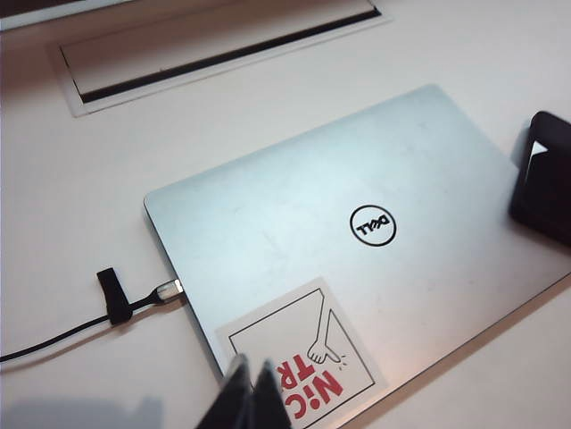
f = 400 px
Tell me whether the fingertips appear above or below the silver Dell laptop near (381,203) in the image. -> below
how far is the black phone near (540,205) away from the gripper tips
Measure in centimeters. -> approximately 34.7 cm
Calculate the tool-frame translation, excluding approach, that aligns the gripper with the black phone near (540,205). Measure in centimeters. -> right: 22.2 cm and down: 8.5 cm
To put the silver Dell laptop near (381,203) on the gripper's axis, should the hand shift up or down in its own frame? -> down
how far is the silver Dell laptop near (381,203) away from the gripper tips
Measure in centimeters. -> approximately 27.9 cm
